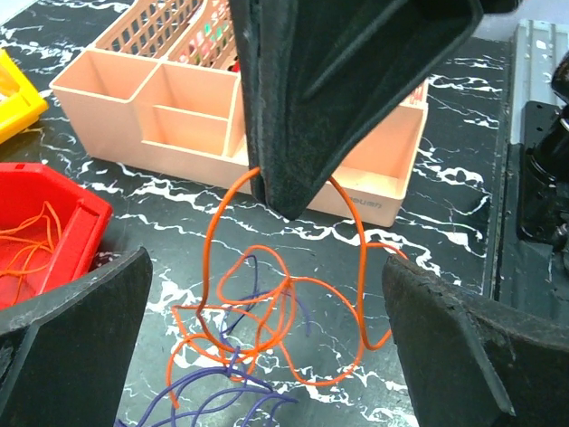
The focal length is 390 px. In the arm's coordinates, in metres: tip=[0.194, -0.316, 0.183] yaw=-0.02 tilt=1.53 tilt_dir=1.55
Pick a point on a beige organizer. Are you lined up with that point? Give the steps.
Beige organizer: at (153, 108)
Going straight down, the gripper lands at: (263, 262)
Error right in the picture ≈ -0.109 m
Error up in the picture ≈ 0.229 m
Picture right, in the arm's axes = (cos(yaw), sin(yaw)) = (cos(-0.02), sin(-0.02)) = (1.000, -0.020)
Picture up, in the arm's axes = (-sin(yaw), cos(yaw)) = (0.020, 1.000)
Move = error right × picture right + error up × picture up = -0.109 × (1.000, -0.020) + 0.229 × (0.020, 1.000) = (-0.104, 0.231) m
Target = tip + move = (0.194, -0.316) + (-0.104, 0.231) = (0.090, -0.085) m
Distance to move = √((-0.104)² + 0.231²) = 0.253 m
Lined up (within 0.02 m)? 0.253 ≥ 0.02, so no
